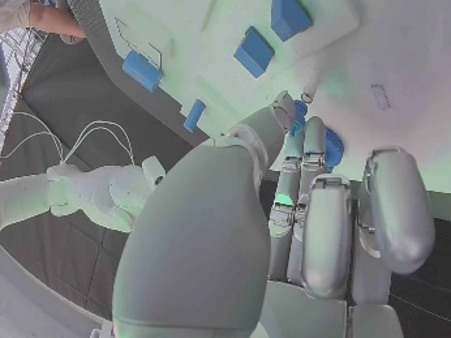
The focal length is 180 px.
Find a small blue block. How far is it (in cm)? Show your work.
Position in the image: (253, 52)
Edges: (243, 40), (266, 65)
Apparent span = √((266 − 243)² + (65 − 40)²) = 34 px
Physical span ≈ 2.0 cm
Depth = focal length × physical span ÷ apparent span = 180 × 2.0 ÷ 34 = 10.6 cm
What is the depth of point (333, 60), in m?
0.098
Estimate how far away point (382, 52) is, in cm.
7.4
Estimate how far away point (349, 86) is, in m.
0.106
